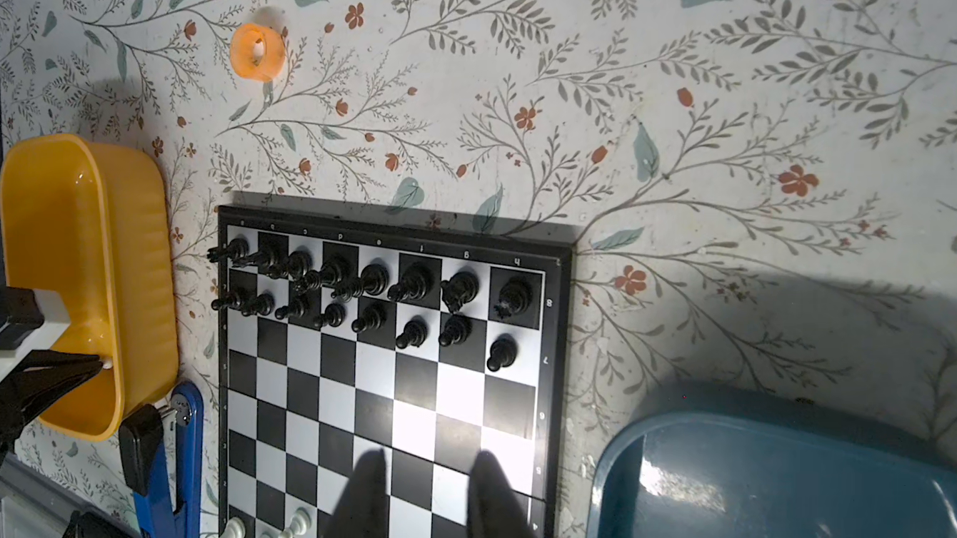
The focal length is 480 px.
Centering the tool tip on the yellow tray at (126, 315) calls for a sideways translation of 9.6 inches to the left.
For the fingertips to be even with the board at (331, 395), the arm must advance 7.6 inches.
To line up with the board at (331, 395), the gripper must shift left.
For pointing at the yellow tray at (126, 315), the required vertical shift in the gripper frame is down.
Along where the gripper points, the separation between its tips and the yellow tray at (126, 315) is 10.0 inches.
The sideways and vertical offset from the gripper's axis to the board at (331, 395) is 2.7 inches to the left and 7.3 inches down.
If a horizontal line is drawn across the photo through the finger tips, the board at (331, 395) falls above it.
